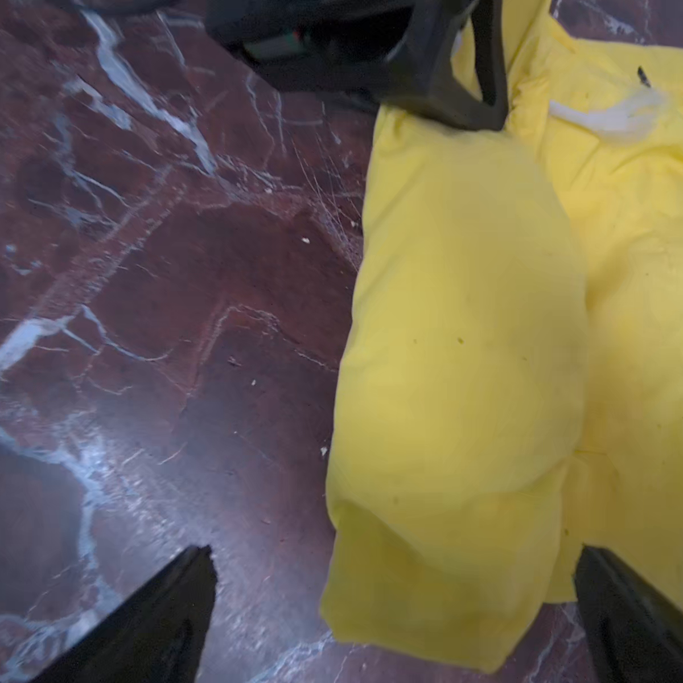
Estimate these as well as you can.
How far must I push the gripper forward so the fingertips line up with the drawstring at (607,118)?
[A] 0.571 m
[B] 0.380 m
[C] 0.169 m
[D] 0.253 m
C
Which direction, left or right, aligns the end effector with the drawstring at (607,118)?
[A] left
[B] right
B
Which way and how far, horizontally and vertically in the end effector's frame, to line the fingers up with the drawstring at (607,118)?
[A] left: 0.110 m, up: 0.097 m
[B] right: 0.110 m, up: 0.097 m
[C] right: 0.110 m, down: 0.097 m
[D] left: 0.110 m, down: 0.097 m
B
